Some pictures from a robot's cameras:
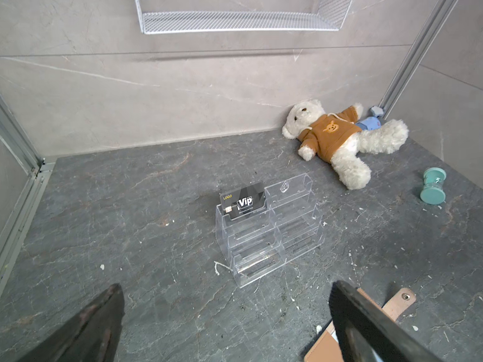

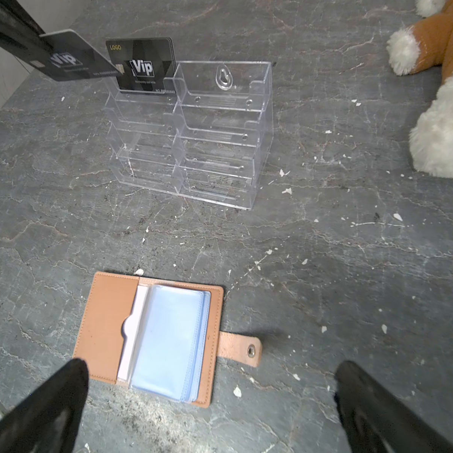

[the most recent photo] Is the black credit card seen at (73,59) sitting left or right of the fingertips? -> left
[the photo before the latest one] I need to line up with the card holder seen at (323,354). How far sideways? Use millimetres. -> right: 138 millimeters
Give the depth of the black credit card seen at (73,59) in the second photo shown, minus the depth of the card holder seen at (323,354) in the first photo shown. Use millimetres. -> -87 millimeters
